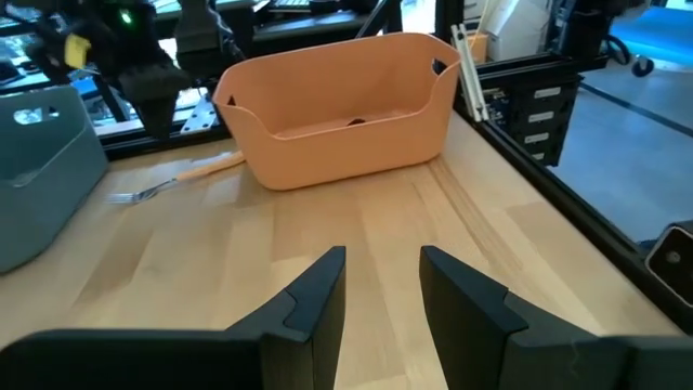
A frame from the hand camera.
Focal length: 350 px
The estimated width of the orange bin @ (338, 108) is 9.7 inches.
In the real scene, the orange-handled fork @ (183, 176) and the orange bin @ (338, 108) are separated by 9.5 inches, point to point.
